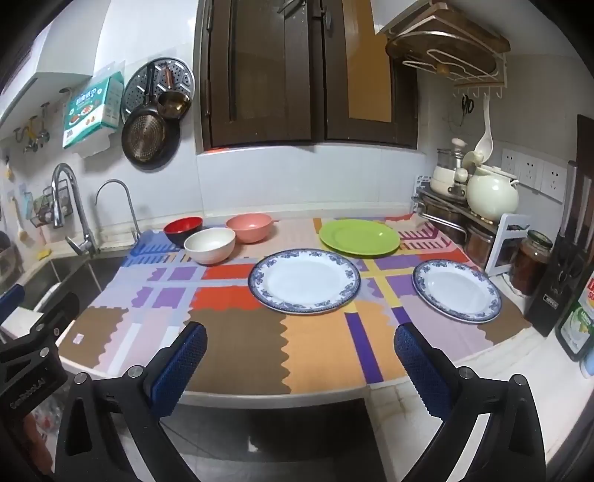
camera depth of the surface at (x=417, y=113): 64.0 centimetres
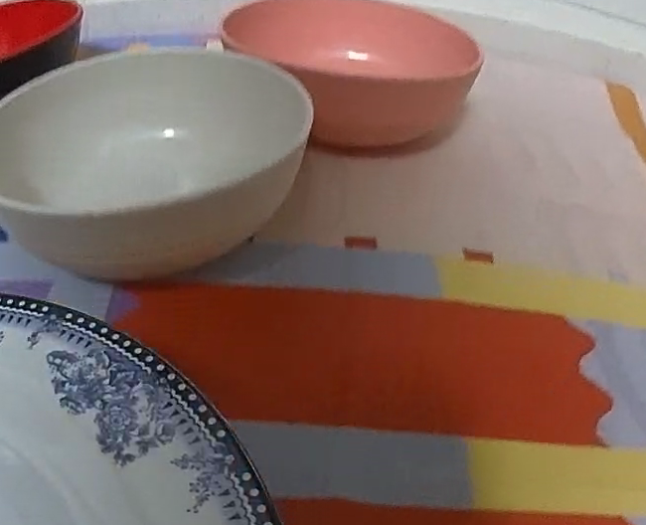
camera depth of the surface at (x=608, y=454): 18.4 centimetres
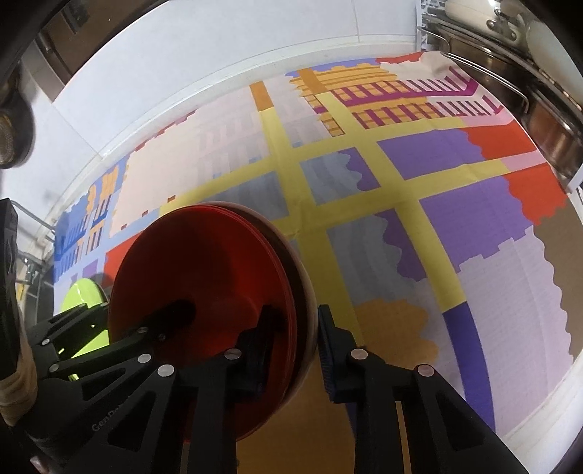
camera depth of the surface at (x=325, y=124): 23.8 centimetres
